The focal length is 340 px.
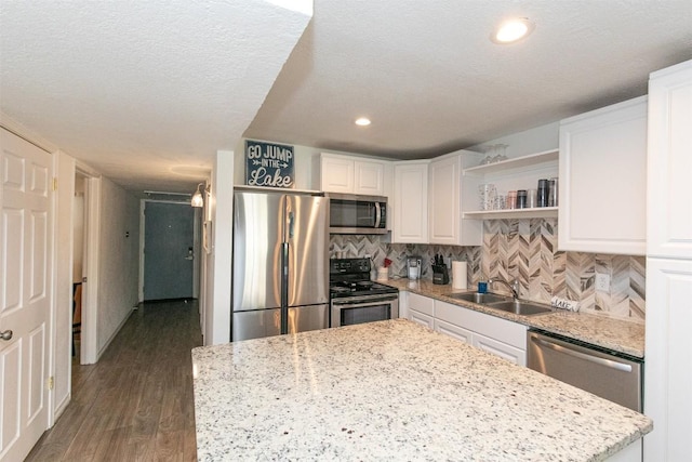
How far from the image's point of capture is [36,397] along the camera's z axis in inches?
88.9

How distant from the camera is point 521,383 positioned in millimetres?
1257

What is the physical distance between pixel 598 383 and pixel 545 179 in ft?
5.13

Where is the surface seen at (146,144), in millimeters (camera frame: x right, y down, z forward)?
(-1388, -602, 2361)

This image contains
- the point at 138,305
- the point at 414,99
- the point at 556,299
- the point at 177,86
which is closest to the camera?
the point at 177,86

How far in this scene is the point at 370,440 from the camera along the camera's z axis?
0.90 metres

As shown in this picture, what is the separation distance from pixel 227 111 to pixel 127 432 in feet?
7.74

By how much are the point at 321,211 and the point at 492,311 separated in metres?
1.64

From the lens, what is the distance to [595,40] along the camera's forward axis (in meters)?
1.58

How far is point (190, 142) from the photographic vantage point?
7.59 ft

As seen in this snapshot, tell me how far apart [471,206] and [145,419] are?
330 centimetres

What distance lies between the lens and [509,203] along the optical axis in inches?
116

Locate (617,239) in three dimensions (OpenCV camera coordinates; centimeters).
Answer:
(164, 5, 205)

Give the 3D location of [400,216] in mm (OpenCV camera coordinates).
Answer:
(601, -155, 3736)

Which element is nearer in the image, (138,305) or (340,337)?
(340,337)

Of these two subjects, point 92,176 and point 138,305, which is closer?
point 92,176

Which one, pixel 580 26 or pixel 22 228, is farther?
pixel 22 228

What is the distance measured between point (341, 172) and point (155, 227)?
504cm

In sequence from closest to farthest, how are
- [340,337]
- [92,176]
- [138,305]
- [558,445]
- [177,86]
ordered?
1. [558,445]
2. [177,86]
3. [340,337]
4. [92,176]
5. [138,305]

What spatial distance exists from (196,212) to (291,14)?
6549mm

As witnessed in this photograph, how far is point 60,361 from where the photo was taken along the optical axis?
266 cm

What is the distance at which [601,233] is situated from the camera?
2133 millimetres

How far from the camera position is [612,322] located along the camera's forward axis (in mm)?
2211
